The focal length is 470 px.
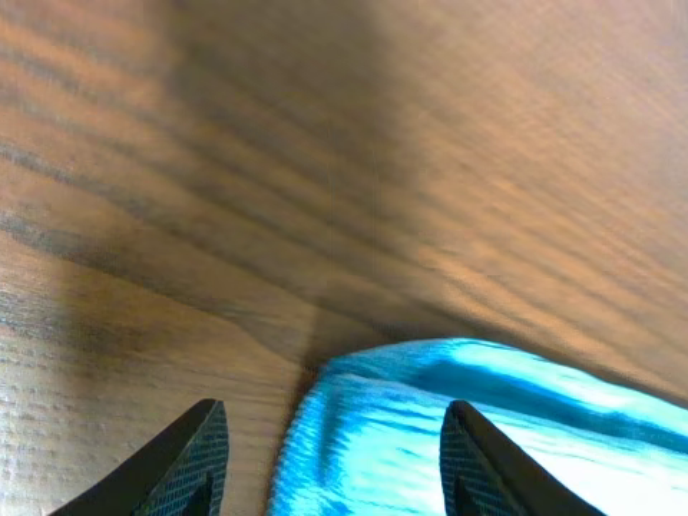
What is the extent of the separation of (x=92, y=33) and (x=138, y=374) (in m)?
0.09

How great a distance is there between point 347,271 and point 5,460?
0.334 feet

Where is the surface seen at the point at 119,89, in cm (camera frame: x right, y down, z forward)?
(-5.6, -4.2, 11.5)

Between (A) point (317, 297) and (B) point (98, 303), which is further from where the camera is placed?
(A) point (317, 297)

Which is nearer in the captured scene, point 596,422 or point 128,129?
point 128,129

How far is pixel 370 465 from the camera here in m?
0.14

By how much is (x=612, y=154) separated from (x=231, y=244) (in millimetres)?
192

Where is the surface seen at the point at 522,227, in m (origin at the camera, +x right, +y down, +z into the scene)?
(0.073, -0.013, 0.194)

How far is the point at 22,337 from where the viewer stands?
106 millimetres

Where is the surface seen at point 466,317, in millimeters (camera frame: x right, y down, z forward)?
(46, 23, 179)

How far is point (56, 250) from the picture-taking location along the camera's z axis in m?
0.11

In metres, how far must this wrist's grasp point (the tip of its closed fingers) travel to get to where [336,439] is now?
0.05

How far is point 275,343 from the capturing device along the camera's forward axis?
13.9 centimetres

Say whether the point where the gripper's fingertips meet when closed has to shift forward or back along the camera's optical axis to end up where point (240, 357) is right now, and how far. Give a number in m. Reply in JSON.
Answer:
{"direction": "forward", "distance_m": 0.038}

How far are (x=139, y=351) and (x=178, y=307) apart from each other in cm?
1.5

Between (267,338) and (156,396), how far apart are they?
0.03m

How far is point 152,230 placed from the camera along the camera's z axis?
12.0 cm

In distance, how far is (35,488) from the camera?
10.8cm

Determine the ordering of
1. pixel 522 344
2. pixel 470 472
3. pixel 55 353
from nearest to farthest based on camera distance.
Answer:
pixel 470 472, pixel 55 353, pixel 522 344

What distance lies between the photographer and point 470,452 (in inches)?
2.98

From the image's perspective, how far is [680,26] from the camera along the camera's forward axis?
255 mm

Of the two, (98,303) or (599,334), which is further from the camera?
(599,334)

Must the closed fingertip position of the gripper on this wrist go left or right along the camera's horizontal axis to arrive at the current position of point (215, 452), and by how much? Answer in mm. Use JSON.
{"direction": "left", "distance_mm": 21}

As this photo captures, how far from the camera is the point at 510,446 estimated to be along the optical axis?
0.240 feet

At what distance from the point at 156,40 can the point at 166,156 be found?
0.098 feet

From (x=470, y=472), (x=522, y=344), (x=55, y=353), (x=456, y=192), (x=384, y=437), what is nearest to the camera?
(x=470, y=472)

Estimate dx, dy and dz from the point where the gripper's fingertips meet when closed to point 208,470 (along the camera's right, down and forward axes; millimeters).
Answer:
(-21, 5, -12)
